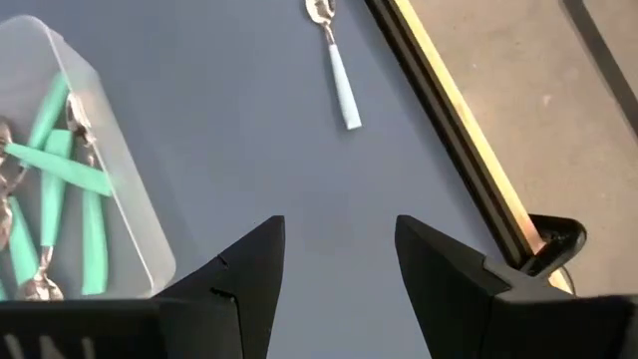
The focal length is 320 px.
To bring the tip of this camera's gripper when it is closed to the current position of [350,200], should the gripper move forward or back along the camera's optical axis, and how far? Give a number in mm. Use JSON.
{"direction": "forward", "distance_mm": 213}

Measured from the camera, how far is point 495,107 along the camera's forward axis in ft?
3.935

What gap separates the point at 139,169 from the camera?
317 mm

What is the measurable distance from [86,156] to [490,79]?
130.0 cm

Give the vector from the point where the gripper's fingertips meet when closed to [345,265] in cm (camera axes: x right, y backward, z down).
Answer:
(1.7, -20.9, 6.6)

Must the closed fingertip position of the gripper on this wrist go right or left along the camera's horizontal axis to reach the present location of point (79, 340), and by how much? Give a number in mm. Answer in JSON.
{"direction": "left", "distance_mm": 36}

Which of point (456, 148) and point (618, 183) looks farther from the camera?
point (618, 183)

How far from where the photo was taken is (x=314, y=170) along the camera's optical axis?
12.74 inches

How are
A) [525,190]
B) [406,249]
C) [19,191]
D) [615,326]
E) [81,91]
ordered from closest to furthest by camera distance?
[615,326] < [406,249] < [81,91] < [19,191] < [525,190]

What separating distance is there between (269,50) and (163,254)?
226mm

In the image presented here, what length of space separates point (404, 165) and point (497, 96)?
3.594 ft

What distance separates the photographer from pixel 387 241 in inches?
12.63

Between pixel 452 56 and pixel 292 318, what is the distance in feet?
3.925

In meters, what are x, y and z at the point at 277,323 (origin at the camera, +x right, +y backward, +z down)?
(-0.038, -0.311, 0.139)

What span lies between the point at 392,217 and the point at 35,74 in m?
0.375

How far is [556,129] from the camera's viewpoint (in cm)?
120.5

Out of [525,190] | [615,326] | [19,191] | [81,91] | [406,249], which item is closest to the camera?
[615,326]

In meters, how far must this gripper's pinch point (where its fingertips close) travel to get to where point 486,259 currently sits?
0.045

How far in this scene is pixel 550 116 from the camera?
3.964ft

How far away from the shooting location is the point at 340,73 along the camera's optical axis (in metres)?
0.327

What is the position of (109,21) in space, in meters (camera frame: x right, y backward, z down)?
(-0.212, -0.328, -0.161)

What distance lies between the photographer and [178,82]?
0.325 metres

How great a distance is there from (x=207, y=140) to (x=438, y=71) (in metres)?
0.238

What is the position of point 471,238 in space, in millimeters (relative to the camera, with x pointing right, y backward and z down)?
(153, -323, 60)

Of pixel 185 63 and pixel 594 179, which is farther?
pixel 594 179

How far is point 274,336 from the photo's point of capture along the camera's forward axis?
0.310m
